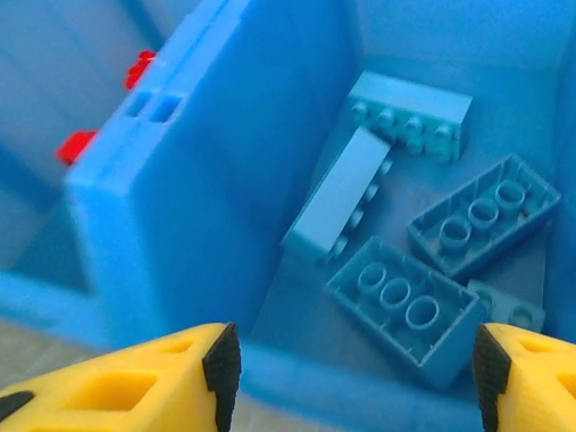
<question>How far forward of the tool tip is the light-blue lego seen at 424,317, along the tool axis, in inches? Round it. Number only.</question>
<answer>3</answer>
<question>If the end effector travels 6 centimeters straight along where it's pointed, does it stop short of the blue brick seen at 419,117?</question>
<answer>yes</answer>
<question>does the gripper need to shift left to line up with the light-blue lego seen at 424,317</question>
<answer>no</answer>
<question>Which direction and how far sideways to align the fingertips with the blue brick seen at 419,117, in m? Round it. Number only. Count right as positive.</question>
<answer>0.03</answer>
